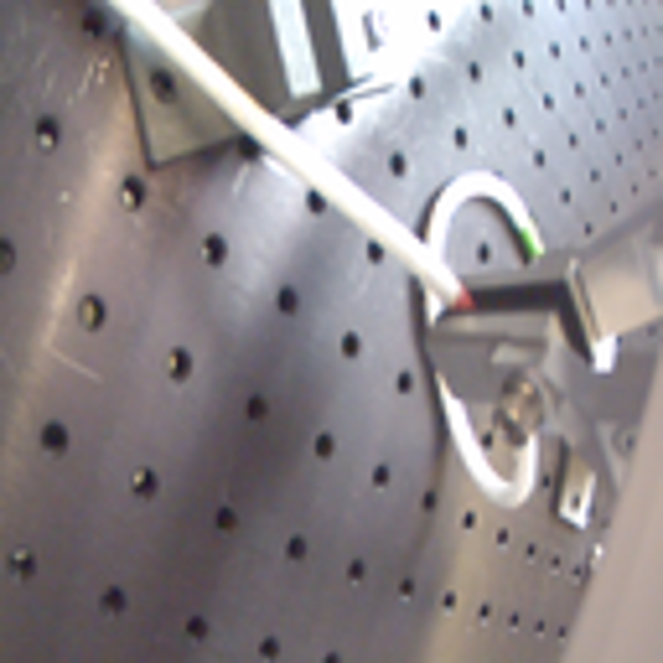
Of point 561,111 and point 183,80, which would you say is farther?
point 561,111

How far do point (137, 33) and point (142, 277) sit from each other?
1.81 inches

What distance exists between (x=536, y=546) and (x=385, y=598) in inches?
3.61

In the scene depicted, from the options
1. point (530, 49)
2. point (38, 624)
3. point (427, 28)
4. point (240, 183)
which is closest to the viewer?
point (38, 624)

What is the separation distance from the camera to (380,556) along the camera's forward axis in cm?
17.5

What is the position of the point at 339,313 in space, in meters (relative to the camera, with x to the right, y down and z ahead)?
(0.001, -0.005, 0.163)

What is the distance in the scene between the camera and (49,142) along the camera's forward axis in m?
0.125

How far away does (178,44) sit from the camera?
0.117 meters

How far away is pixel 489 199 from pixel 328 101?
3.33 inches

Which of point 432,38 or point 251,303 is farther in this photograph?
point 432,38

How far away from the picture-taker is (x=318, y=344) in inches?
6.25

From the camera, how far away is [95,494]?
0.121 metres

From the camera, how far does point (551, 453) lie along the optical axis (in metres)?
0.235

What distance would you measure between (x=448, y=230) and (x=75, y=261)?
12.6 cm

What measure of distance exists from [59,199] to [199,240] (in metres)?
0.037

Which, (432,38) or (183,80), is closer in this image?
(183,80)

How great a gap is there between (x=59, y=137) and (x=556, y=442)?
221 millimetres

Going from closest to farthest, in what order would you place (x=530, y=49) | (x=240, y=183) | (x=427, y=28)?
1. (x=240, y=183)
2. (x=427, y=28)
3. (x=530, y=49)

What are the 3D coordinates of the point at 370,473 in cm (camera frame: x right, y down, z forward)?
(1.1, 3.3, 17.2)

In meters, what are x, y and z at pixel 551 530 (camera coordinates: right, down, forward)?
(0.101, 0.069, 0.237)

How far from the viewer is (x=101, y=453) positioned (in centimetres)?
12.2

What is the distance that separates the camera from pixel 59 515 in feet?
0.379

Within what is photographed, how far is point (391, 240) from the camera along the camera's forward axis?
13.2cm
